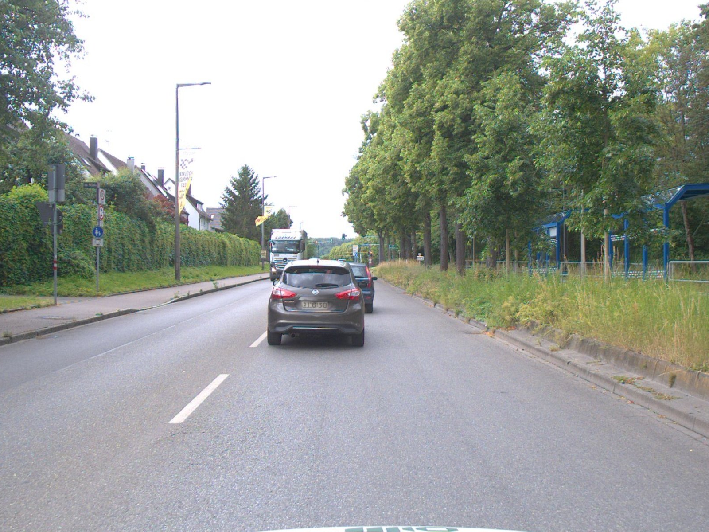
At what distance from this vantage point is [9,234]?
27.6 metres

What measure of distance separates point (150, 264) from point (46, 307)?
20.5 m

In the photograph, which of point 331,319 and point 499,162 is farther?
point 499,162

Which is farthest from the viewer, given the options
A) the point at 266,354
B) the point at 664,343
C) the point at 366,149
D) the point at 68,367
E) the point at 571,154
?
the point at 366,149

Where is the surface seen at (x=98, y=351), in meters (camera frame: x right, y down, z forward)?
(-4.44, 1.42, 12.50)

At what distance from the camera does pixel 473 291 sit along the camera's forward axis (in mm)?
20301

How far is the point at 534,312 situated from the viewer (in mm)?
14105

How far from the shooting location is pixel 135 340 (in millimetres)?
14323

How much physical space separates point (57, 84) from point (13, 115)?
2512mm

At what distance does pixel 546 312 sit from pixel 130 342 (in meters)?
8.01

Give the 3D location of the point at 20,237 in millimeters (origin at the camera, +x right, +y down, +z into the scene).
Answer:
(-13045, -1062, 28091)

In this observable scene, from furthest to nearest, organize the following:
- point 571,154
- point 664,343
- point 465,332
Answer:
point 465,332 > point 571,154 > point 664,343

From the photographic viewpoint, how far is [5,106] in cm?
1800

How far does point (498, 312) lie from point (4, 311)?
42.4ft

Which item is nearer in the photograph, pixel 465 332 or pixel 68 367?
pixel 68 367

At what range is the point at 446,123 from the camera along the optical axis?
29087 millimetres

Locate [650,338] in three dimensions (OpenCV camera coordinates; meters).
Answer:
(3.92, 0.91, 9.41)

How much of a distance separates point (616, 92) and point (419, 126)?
1635 cm

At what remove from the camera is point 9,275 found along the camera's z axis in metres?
27.6

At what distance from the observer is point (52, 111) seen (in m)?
16.5

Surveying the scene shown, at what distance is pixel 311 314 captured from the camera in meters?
12.2

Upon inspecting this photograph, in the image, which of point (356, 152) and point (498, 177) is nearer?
point (498, 177)

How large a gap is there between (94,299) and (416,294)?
46.3ft
